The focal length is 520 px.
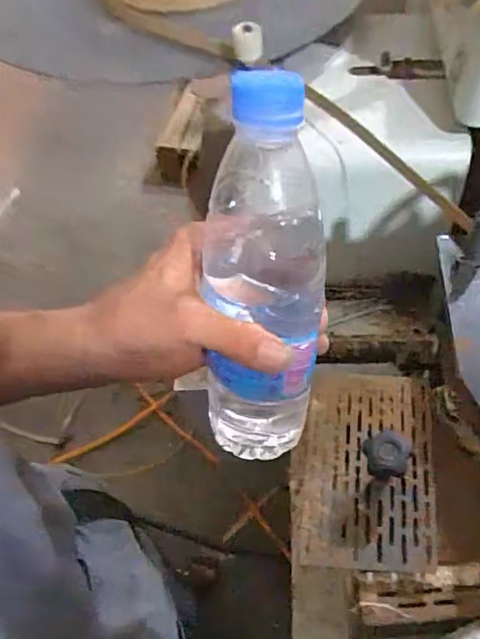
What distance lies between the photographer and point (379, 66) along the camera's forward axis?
950mm

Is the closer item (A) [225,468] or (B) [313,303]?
(B) [313,303]

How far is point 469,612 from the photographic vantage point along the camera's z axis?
40.6cm

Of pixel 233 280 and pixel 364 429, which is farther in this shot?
pixel 364 429

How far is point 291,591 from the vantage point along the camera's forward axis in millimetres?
660

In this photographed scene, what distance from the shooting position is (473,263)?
1.905 ft

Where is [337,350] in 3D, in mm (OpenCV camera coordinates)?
(164, 59, 844)

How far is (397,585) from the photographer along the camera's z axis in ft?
1.422

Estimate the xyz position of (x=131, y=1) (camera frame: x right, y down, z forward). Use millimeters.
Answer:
(-159, -485, 1028)

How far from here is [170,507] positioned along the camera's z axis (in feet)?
2.422

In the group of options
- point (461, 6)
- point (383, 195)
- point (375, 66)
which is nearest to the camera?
point (461, 6)

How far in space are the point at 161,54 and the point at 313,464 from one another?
2.519ft

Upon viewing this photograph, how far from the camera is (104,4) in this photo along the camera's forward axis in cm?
104.3

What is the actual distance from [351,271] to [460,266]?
0.386m

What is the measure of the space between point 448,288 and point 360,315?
0.399 meters

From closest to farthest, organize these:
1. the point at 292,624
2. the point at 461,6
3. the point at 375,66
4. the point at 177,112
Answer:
1. the point at 292,624
2. the point at 461,6
3. the point at 375,66
4. the point at 177,112

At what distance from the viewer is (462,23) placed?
73.5cm

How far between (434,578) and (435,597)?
0.057 ft

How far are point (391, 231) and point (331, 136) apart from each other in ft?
0.588

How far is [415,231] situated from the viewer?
0.891 metres

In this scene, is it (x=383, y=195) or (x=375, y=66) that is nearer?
(x=383, y=195)

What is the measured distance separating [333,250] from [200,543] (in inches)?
21.24

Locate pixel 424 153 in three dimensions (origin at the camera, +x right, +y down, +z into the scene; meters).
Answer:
(0.289, -0.237, 0.847)
